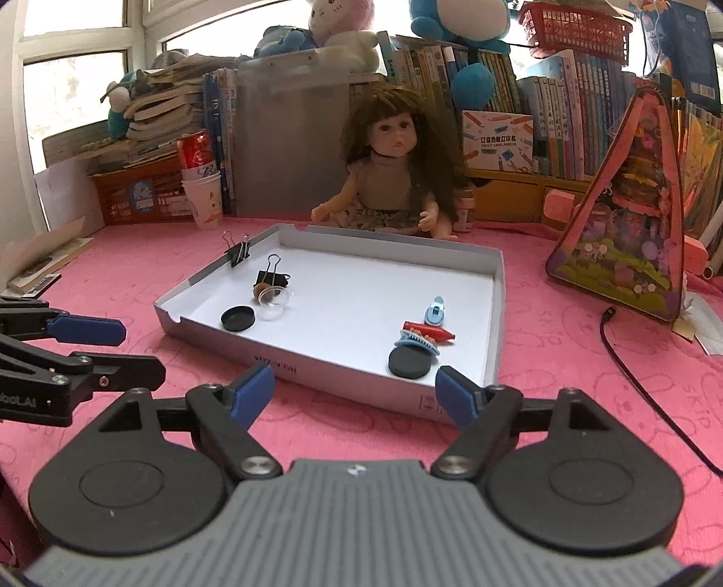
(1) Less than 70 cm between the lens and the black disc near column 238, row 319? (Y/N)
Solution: Y
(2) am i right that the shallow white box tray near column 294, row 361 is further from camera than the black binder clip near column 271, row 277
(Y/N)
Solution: N
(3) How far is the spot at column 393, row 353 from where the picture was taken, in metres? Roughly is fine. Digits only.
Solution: 0.26
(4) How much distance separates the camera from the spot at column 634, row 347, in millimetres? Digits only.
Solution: 243
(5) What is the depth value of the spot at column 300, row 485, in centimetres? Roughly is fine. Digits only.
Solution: 5
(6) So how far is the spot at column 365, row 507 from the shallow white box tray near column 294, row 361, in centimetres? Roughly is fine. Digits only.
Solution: 19
